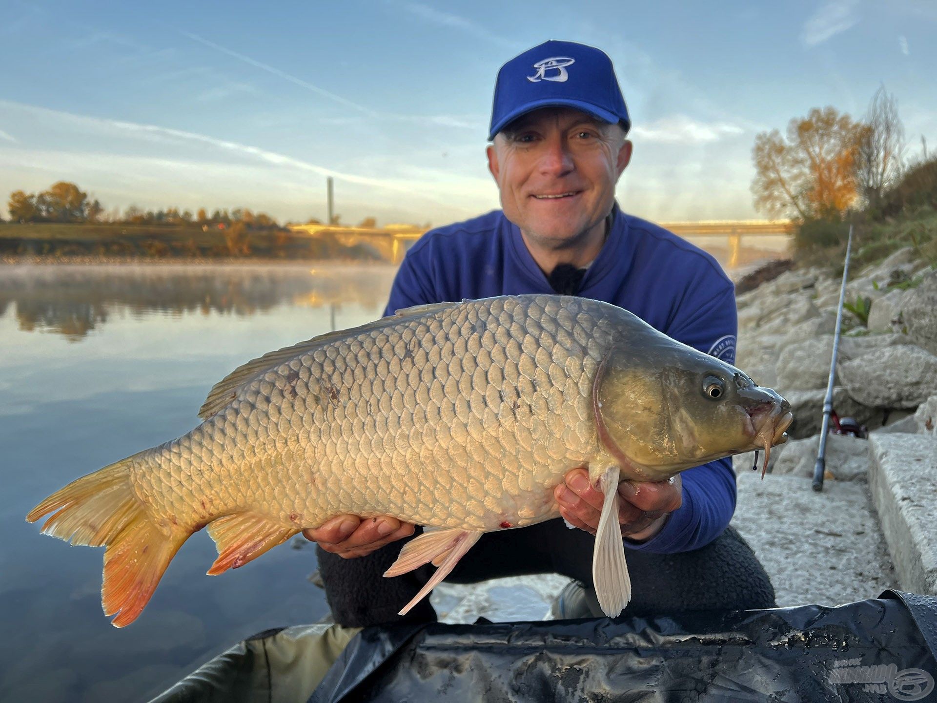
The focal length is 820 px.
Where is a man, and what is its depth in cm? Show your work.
Pixel: (586, 261)
Opposite edges: (563, 41), (573, 575)
Span in pixels = √((573 - 563)² + (575 - 41)²) = 534 px
True span ≈ 72.6 cm
Distance = focal length · true span / span in pixels = 820 · 72.6 / 534 = 111.5 cm
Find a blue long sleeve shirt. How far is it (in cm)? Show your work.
Pixel: (619, 282)
Opposite edges: (467, 220), (734, 473)
Span in pixels = √((734 - 467)² + (473 - 220)²) = 368 px
True span ≈ 50.9 cm
Distance = focal length · true span / span in pixels = 820 · 50.9 / 368 = 113.4 cm
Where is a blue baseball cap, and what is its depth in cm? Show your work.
Pixel: (558, 83)
Opposite edges: (496, 87), (618, 82)
Span in pixels = √((618 - 496)² + (87 - 82)²) = 122 px
True span ≈ 16.4 cm
Distance = focal length · true span / span in pixels = 820 · 16.4 / 122 = 110.2 cm
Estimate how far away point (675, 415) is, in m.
0.775
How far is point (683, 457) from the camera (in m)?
0.778
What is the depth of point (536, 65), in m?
1.115
